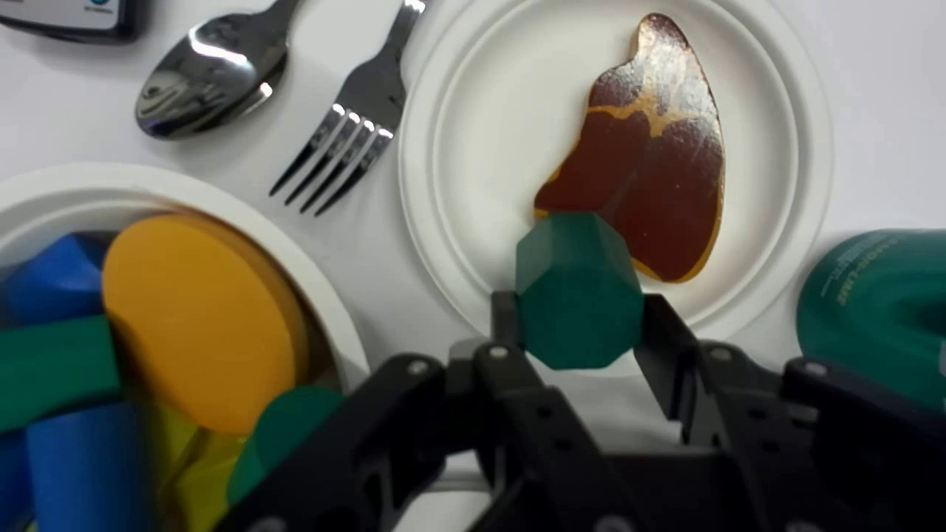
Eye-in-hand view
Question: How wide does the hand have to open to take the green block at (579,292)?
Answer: 3.5 centimeters

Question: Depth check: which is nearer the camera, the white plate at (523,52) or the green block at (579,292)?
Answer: the green block

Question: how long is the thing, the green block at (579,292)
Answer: 5.1 centimeters

